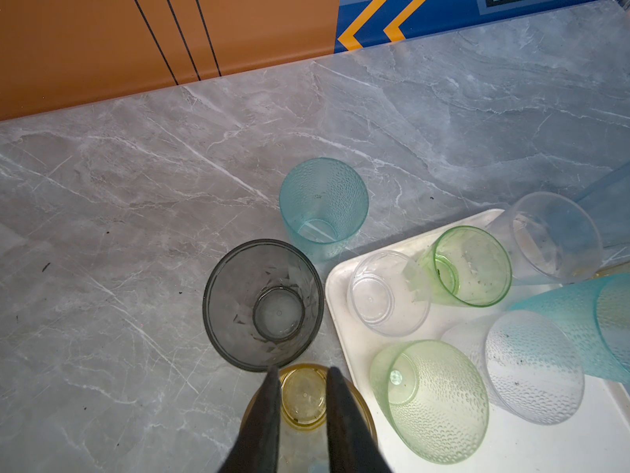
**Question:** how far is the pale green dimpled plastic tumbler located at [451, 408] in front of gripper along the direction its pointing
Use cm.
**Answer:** Approximately 5.8 cm.

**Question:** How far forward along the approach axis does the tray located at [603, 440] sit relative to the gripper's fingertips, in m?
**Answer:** Still 0.090 m.

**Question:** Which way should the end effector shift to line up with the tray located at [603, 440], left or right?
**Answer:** Confirmed: right.

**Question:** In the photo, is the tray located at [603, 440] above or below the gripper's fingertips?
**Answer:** In the photo, the tray located at [603, 440] is below the gripper's fingertips.

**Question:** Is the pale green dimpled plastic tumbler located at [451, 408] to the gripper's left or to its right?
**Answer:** That's right.

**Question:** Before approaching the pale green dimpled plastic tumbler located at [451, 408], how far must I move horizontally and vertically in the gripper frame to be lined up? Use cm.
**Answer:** You'd move 11.1 cm right and 11.0 cm down.

